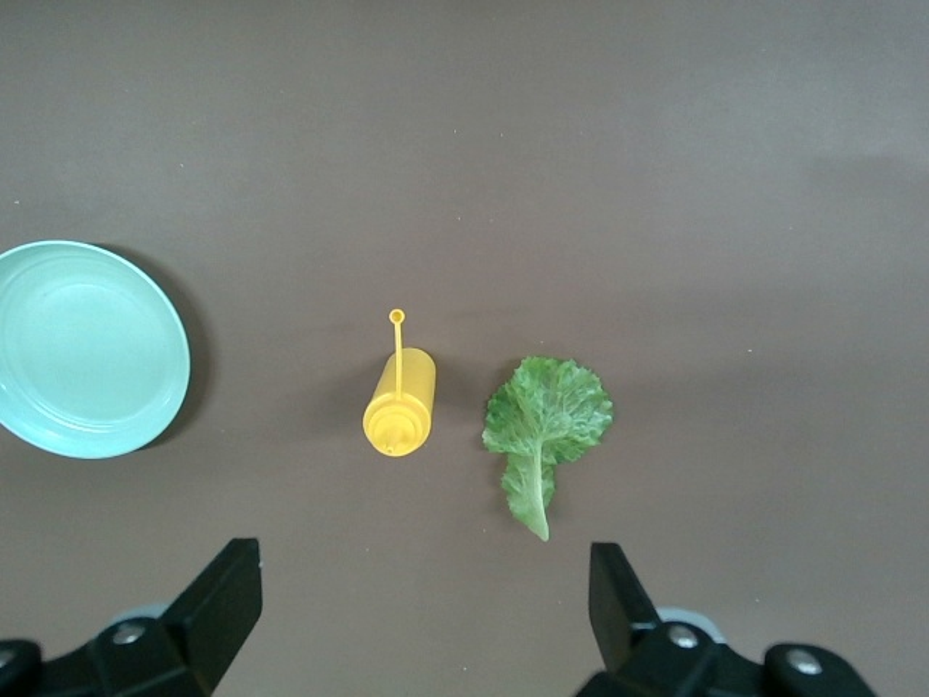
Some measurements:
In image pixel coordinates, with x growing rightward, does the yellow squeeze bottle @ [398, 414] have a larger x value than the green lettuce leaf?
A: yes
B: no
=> B: no
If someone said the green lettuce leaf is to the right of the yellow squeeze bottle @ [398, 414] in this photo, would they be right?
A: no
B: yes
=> B: yes
